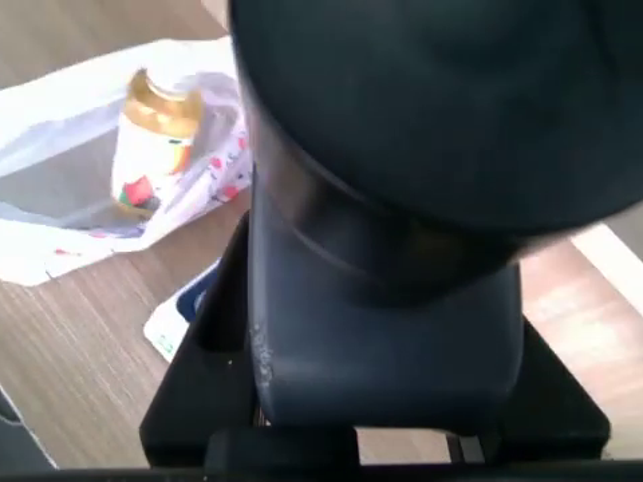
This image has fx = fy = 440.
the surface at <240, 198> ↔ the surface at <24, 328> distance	10.2 in
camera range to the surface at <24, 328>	13.8 in
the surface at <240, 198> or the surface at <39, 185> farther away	The surface at <240, 198>
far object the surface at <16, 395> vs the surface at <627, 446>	The surface at <627, 446>
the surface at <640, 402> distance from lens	20.2 in
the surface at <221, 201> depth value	19.1 in
